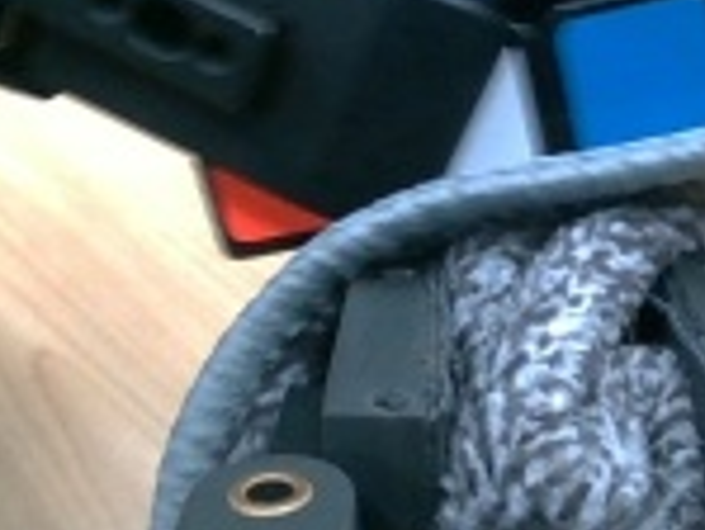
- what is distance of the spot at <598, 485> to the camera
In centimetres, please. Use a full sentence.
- The camera's distance to the spot at <598, 485> comes out to 7.1 cm.
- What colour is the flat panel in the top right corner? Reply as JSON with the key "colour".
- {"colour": "blue"}
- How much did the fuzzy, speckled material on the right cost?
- I can't tell its price from a photo.
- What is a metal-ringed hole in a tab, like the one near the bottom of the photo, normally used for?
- It is normally used for passing a cord, hook or fastener through.
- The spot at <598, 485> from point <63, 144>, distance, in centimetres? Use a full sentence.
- A string stretched from the spot at <598, 485> to point <63, 144> would measure 29.1 cm.
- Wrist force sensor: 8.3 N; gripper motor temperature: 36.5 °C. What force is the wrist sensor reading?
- The wrist force sensor is reading 8.3 N.
